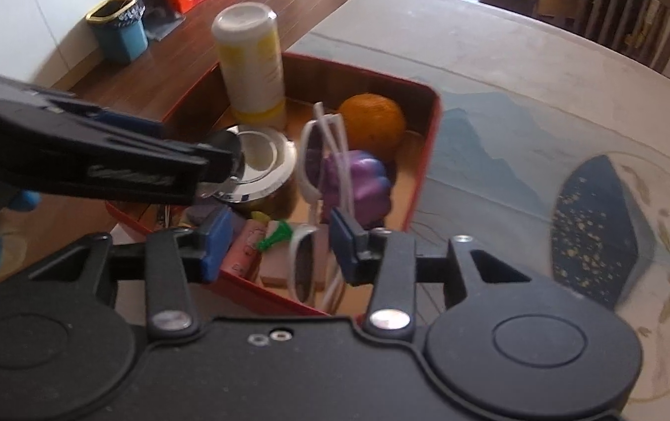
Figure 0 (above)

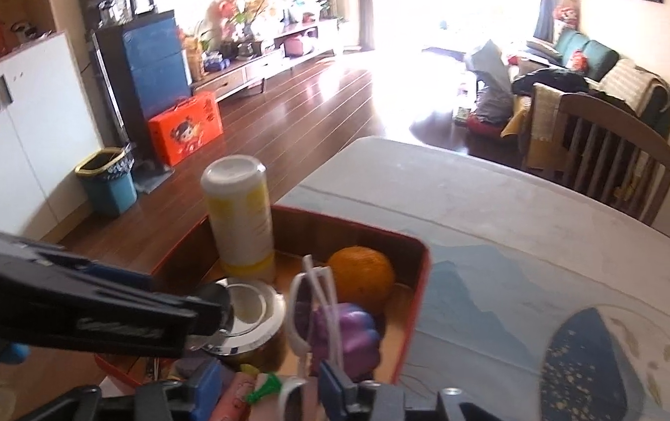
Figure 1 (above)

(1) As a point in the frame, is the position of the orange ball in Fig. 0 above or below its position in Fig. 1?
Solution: above
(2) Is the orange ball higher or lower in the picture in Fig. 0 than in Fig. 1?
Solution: higher
